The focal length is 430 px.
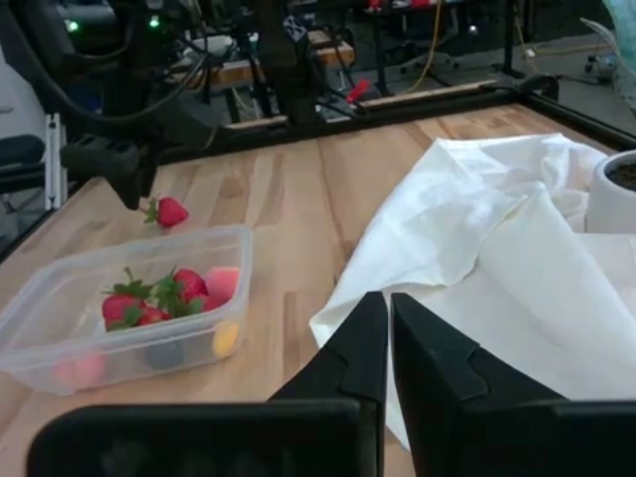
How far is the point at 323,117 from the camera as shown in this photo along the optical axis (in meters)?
0.735

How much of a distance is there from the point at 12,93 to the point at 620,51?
3671 millimetres

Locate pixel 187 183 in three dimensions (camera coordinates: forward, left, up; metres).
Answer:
(0.643, 0.187, 0.080)

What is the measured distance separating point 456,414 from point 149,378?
293mm

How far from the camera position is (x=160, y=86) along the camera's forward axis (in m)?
0.417

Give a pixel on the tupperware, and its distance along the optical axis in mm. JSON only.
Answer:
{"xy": [121, 305], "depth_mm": 328}

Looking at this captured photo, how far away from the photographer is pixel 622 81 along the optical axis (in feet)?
0.836

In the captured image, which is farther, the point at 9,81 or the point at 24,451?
the point at 9,81

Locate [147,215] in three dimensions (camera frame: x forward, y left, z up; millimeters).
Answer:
(551, 208, 29)

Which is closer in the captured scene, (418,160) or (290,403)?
(290,403)

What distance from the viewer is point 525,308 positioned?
0.900 feet

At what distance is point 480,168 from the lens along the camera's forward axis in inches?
18.99

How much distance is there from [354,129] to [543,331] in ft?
1.745

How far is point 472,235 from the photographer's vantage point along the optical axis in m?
0.351

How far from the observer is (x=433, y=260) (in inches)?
14.33

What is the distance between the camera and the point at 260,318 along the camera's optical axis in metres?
0.348

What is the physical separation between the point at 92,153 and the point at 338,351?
0.391m

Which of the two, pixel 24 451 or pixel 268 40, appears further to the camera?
pixel 268 40
